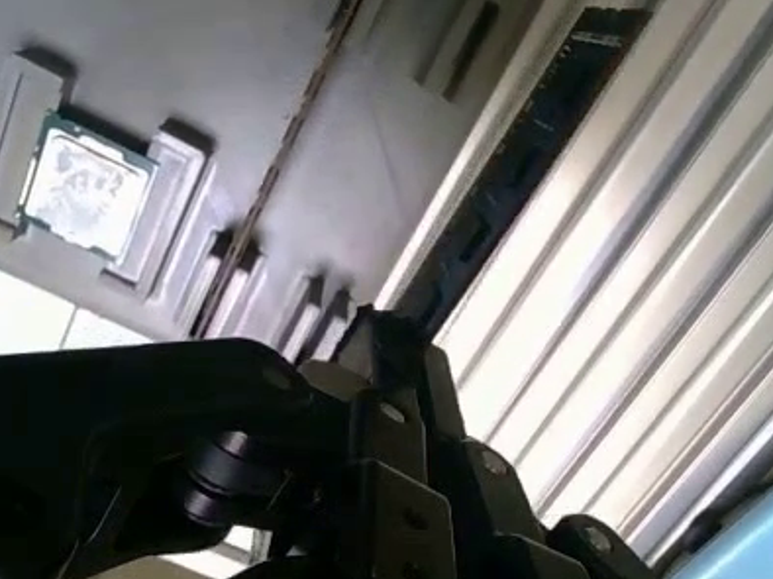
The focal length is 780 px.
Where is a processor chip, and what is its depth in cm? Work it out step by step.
Location: (87, 183)
Opposite edges: (31, 166), (140, 210)
Size in the image = sqrt((140 - 31)**2 + (210 - 166)**2) = 118 px
Physical size ~ 3.6 cm
Distance = focal length * physical size / size in the image = 780 * 3.6 / 118 = 23.8 cm
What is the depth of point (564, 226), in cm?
27.5
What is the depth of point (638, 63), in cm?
25.0
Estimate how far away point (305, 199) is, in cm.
26.3
